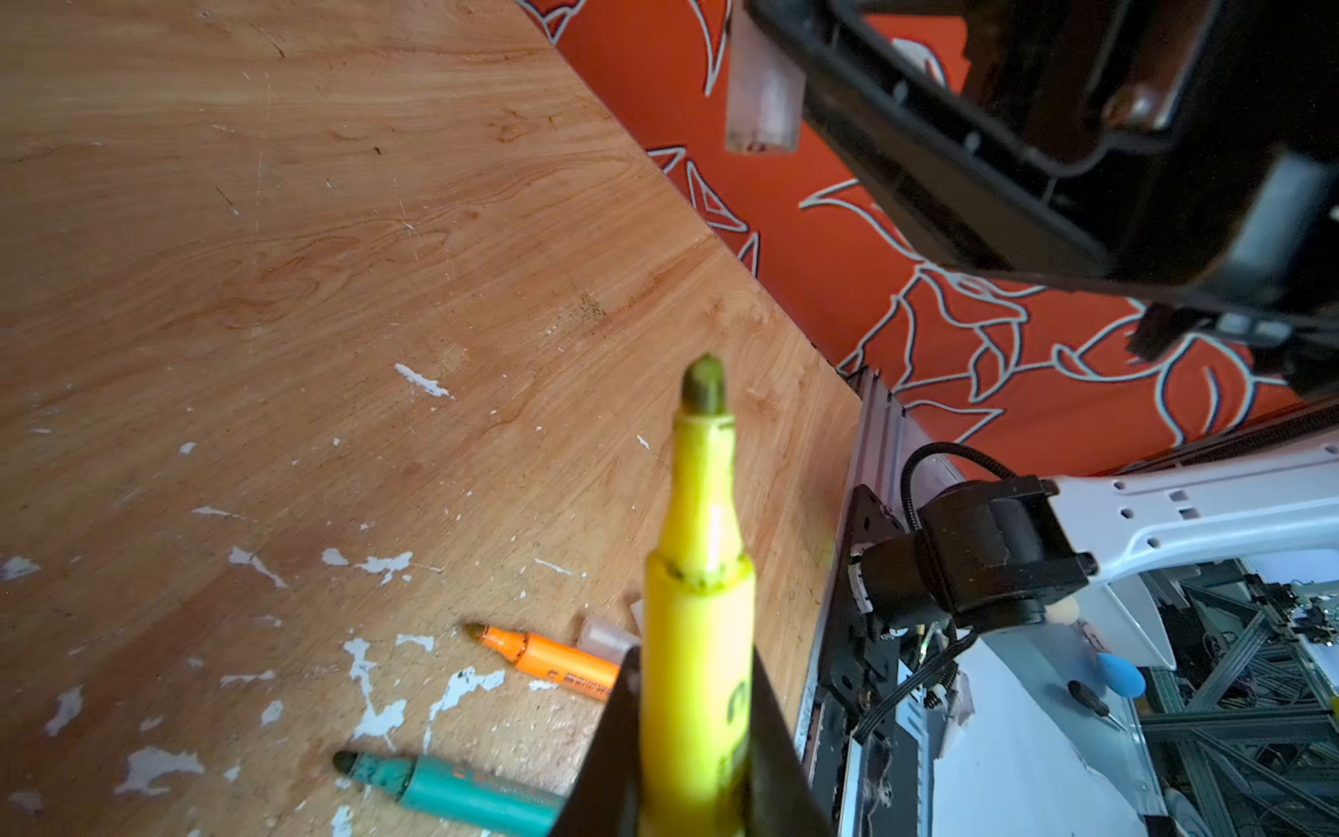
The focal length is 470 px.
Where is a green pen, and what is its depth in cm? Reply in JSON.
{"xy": [429, 786], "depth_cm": 17.2}
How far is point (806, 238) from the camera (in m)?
0.585
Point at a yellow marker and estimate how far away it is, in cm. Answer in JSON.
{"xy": [699, 568], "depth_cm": 5.8}
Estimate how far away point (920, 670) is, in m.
0.384
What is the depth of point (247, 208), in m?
0.238
